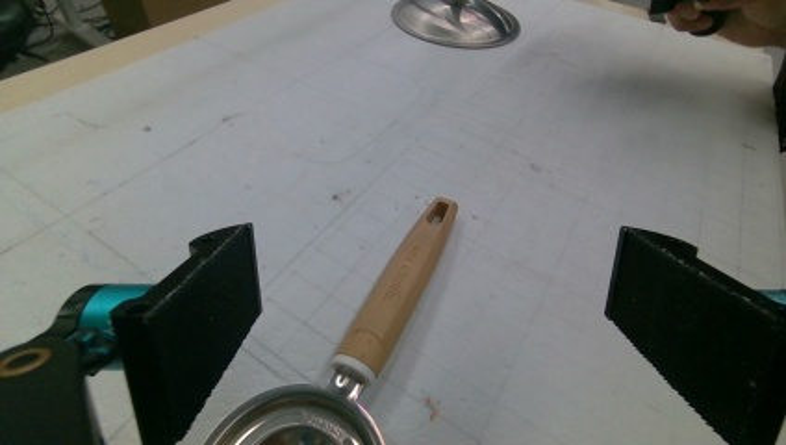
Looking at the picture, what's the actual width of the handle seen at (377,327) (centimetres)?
About 2.1 cm.

